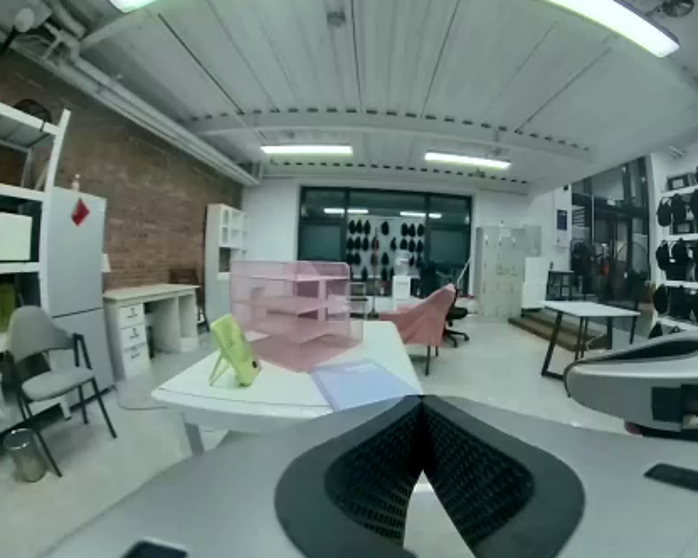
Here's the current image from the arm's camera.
Compute the depth of the spot at pixel 419,226 in camera coordinates. Measure in m. Reply in plain English.
Depth: 4.75 m.

Find the distance between the spot at pixel 419,226 and the spot at pixel 189,308. Measure in m. Reply in plain English.
Best guess: 3.99 m.

For this image, is the camera closer to the spot at pixel 214,291 or not, when compared with the spot at pixel 189,308? Return a boolean.
False

depth of the spot at pixel 412,214
Measure in m. Reply in plain English.
Depth: 4.76 m.

Is the distance from the camera to the spot at pixel 417,357 smaller than the distance from the camera to the spot at pixel 454,168? Return a boolean.
True

